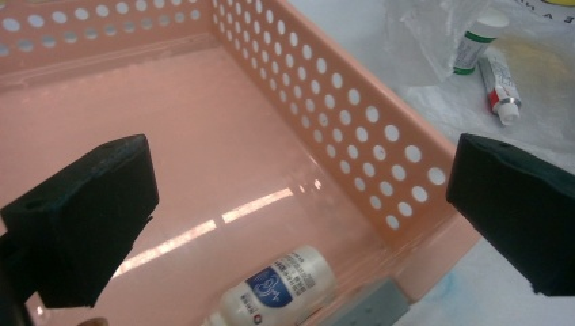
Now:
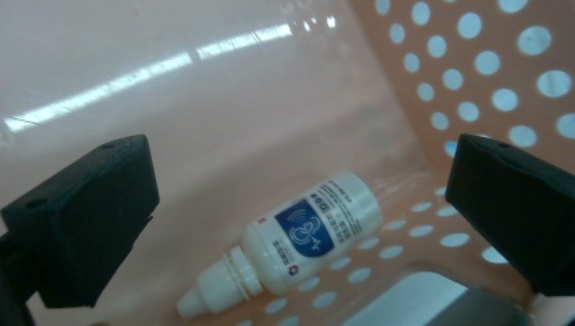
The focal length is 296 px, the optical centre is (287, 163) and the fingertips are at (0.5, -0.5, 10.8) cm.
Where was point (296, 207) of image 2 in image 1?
[261, 271]
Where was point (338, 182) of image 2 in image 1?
[297, 252]
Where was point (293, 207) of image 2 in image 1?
[260, 272]
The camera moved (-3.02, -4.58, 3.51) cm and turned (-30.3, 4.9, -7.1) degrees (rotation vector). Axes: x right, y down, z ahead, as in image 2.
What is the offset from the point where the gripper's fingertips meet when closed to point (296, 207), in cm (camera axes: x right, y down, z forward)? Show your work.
In image 1: (261, 271)
Lens distortion: small
Without the rotation = (261, 271) rotated by (30.3, -4.9, 7.1) degrees = (233, 105)
Disparity in y = 105 - 207 = -102 px
Pixels from centre = 105 - 163 = -58 px
Depth = (focal length * move down - pixels from centre * move ahead) / disparity = (296 * (-4.58) - (-58) * 3.51) / (-102) = (-1355.68 - (-203.58)) / (-102) = -1152.1 / (-102) = 11.3 cm
Right of the camera = (x - centre x) * depth / focal length = (296 - 287) * 11.3 / 296 = 0.3 cm
Down from the camera = (y - centre y) * depth / focal length = (207 - 163) * 11.3 / 296 = 1.7 cm
Offset = (right, down, depth) - fingertips = (0.3, 1.7, 11.3) - (0.5, -0.5, 10.8) = (-0.2, 2.2, 0.5) cm
If I closed now, would that point be between the fingertips? no
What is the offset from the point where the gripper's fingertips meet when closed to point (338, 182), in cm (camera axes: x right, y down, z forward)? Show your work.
In image 1: (297, 252)
Lens distortion: small
Without the rotation = (297, 252) rotated by (30.3, -4.9, 7.1) degrees = (270, 91)
Disparity in y = 91 - 182 = -91 px
Pixels from centre = 91 - 163 = -72 px
Depth = (focal length * move down - pixels from centre * move ahead) / disparity = (296 * (-4.58) - (-72) * 3.51) / (-91) = (-1355.68 - (-252.72)) / (-91) = -1102.96 / (-91) = 12.1 cm
Right of the camera = (x - centre x) * depth / focal length = (338 - 287) * 12.1 / 296 = 2.1 cm
Down from the camera = (y - centre y) * depth / focal length = (182 - 163) * 12.1 / 296 = 0.8 cm
Offset = (right, down, depth) - fingertips = (2.1, 0.8, 12.1) - (0.5, -0.5, 10.8) = (1.6, 1.3, 1.3) cm
If I closed now, would that point be between the fingertips? maybe
